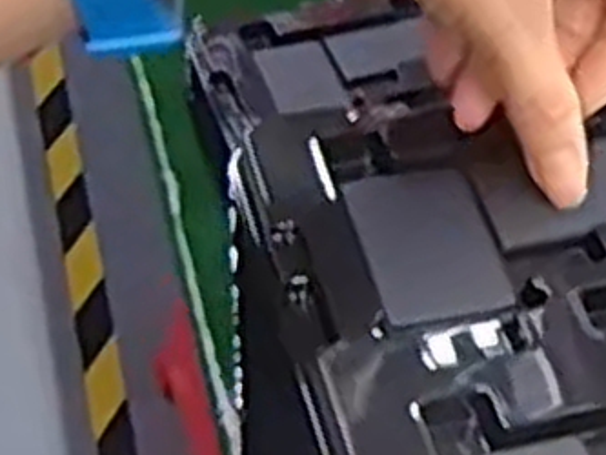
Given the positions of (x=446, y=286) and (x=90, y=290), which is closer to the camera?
(x=446, y=286)

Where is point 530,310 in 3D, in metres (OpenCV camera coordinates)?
(0.060, 0.022, 0.357)

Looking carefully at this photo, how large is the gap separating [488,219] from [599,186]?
1.37 inches

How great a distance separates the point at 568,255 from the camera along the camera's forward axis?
14.56 inches

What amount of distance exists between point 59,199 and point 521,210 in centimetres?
137.9

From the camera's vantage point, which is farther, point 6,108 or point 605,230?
point 6,108

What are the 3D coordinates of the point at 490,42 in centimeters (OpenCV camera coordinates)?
(4.9, -4.8, 35.5)

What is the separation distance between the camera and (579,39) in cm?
40.4

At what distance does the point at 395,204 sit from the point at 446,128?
1.12 inches

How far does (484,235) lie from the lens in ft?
1.237

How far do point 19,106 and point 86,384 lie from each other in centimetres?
37.3

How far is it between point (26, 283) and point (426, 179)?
3.408ft

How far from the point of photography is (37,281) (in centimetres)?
142.4

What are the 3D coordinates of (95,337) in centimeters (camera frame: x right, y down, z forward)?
(-24.0, 12.8, 158.1)

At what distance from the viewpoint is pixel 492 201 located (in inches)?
15.09

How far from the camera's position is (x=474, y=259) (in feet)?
1.220

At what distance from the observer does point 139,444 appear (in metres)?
1.456

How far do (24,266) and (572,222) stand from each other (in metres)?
1.076

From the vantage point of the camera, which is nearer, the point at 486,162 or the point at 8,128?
the point at 486,162

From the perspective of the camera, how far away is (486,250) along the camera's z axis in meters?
0.374

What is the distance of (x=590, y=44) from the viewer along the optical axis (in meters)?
0.398
